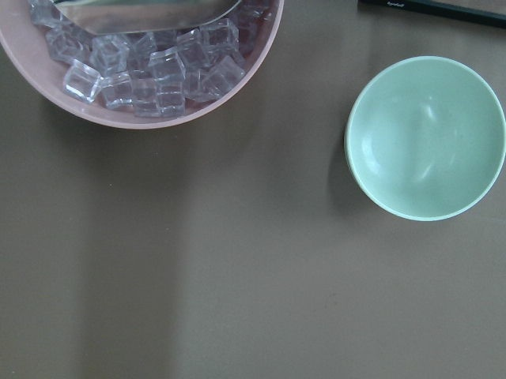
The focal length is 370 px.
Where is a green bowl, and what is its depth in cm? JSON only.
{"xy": [425, 140], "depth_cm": 34.9}
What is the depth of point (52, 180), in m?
0.340
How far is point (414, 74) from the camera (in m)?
0.313
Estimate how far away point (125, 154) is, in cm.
34.3
